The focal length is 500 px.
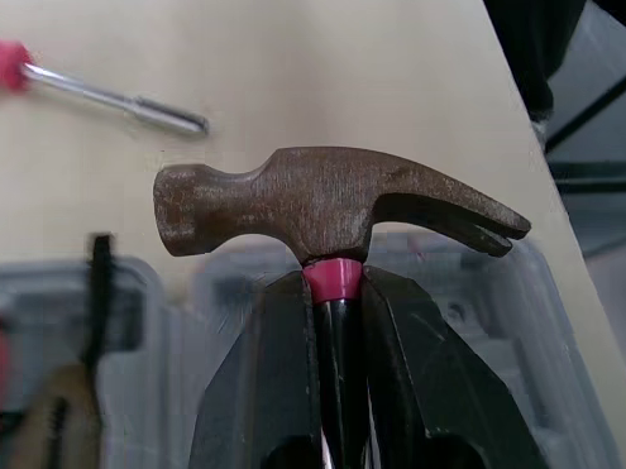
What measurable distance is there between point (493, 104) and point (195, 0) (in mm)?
159

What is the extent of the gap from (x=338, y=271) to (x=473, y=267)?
0.093 m

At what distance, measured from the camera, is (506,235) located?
106mm

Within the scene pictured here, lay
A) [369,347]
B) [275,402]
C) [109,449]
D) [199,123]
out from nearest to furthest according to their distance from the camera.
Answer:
[275,402], [369,347], [109,449], [199,123]

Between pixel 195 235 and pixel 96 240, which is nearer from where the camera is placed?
pixel 195 235

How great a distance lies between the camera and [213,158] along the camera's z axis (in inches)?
8.23

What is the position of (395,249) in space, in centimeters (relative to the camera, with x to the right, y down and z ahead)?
(3.0, 0.6, 18.3)

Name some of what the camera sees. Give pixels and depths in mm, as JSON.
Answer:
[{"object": "hammer", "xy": [324, 201], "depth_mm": 100}]

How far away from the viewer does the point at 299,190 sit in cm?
10.1

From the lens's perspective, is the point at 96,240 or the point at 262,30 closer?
the point at 96,240

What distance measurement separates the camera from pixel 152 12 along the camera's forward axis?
0.814 feet

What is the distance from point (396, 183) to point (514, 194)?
131 mm

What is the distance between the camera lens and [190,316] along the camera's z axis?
159mm

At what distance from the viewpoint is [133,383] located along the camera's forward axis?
0.498 feet

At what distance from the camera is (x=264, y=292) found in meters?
0.090

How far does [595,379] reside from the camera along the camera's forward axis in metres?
0.177

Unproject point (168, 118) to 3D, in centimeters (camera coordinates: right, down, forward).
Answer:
(-6.3, -5.1, 21.3)

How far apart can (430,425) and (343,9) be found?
0.243m
